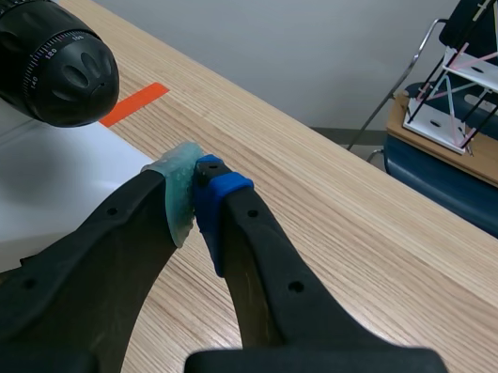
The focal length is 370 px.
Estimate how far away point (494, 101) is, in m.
0.983
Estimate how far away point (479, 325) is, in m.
0.276
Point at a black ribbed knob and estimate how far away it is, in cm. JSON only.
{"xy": [45, 62], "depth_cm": 15.8}
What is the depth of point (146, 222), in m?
0.096
